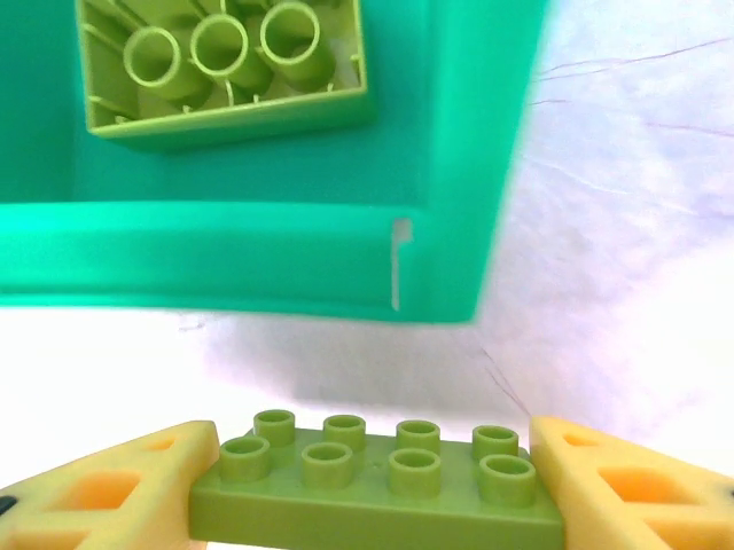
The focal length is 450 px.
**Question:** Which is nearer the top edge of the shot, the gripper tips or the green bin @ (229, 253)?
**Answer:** the green bin @ (229, 253)

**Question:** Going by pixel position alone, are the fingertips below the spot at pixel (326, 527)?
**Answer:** no

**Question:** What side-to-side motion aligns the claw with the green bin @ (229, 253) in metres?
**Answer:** 0.025 m to the left

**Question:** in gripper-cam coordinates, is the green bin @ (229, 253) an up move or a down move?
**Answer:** up

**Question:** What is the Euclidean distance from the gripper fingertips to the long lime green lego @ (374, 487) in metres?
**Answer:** about 0.024 m

